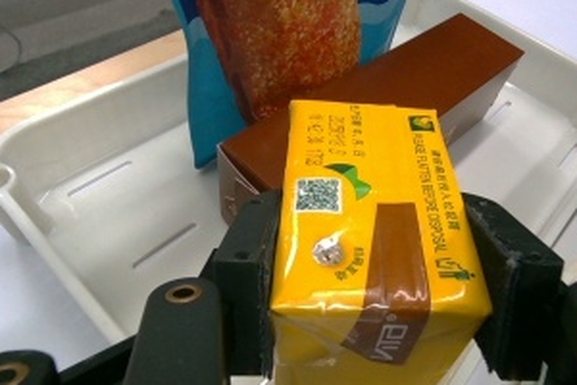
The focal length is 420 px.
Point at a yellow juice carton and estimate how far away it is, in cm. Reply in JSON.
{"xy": [379, 297], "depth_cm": 7.3}
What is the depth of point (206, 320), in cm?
6.4
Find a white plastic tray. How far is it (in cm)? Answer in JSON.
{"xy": [89, 183], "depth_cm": 21.3}
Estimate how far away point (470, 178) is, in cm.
25.5
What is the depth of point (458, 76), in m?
0.22
